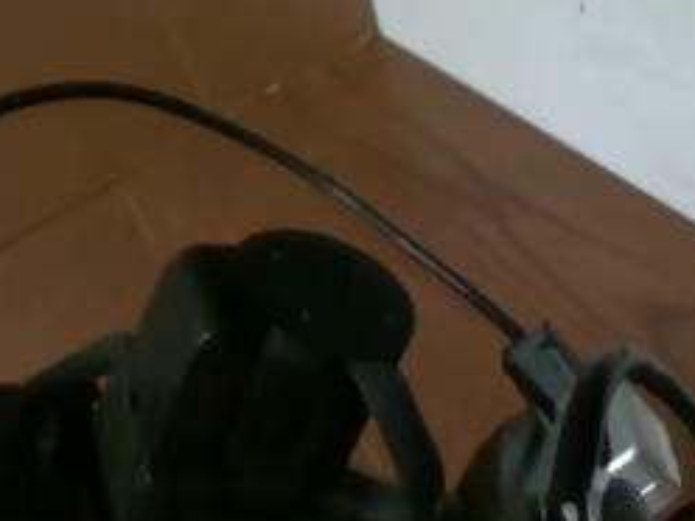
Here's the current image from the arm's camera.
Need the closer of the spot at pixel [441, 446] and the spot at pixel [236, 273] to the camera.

The spot at pixel [236, 273].

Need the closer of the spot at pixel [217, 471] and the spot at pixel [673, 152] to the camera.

The spot at pixel [217, 471].

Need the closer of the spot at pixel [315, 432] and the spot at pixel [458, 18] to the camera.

The spot at pixel [315, 432].

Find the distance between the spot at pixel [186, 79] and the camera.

99.0 centimetres.

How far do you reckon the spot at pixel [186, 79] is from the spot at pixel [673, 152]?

51.2 centimetres.

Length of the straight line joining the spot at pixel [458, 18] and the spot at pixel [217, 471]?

73.3 centimetres.

